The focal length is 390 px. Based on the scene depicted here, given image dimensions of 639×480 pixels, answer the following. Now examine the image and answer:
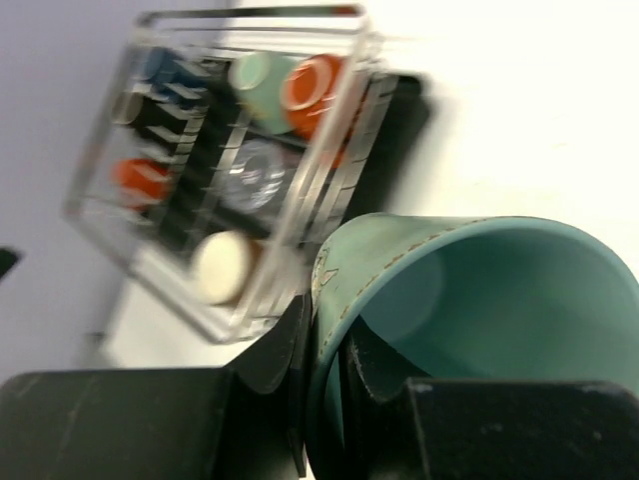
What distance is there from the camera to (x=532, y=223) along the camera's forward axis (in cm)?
10.6

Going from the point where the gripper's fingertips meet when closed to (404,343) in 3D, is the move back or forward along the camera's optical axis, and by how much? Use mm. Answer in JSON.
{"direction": "forward", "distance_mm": 41}

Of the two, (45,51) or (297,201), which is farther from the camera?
(45,51)

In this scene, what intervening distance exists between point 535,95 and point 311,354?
14.18 inches

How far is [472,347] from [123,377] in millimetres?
162

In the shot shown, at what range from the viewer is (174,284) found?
1.995ft

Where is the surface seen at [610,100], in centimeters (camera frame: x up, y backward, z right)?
(12.1, -32.1, 23.5)

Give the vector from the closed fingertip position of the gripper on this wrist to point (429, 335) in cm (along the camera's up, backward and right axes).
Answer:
(-2.5, -3.8, 5.0)

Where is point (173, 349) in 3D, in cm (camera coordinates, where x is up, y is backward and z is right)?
(-15.4, -58.3, -23.0)

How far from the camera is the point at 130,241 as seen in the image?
708mm

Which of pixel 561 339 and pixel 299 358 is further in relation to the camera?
pixel 561 339

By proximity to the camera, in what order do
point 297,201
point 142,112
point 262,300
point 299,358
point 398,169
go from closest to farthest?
point 299,358 < point 297,201 < point 262,300 < point 398,169 < point 142,112

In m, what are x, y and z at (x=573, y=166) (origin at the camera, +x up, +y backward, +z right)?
(0.067, -0.328, 0.208)

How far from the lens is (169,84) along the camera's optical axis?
511 mm

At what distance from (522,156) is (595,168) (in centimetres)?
5.8

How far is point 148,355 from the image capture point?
61.6 cm

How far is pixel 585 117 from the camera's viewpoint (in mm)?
330

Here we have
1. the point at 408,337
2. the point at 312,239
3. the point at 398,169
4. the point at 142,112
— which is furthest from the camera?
the point at 142,112

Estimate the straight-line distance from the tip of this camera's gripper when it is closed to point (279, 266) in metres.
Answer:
0.202

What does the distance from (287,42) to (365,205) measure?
31.0cm

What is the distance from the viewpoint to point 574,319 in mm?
133

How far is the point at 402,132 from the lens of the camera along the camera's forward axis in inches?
15.11

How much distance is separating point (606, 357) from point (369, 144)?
11.42 inches

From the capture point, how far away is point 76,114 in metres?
0.577

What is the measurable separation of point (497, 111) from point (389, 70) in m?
0.141

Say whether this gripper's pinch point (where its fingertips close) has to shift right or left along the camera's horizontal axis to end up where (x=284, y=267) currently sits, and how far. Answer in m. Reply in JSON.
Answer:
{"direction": "left", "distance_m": 0.038}

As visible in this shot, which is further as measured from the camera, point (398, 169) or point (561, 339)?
point (398, 169)
